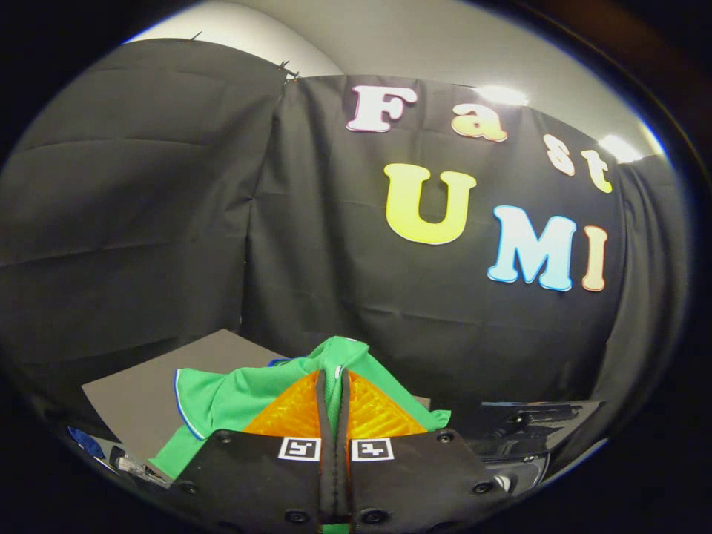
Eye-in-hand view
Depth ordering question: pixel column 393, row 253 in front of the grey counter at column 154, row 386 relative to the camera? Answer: no
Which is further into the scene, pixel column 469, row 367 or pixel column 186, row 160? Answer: pixel column 469, row 367
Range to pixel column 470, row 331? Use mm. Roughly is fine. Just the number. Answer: 755
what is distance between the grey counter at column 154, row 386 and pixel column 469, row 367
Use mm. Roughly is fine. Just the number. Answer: 923
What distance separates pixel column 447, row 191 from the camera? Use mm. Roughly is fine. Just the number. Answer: 770
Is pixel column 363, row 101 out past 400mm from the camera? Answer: yes
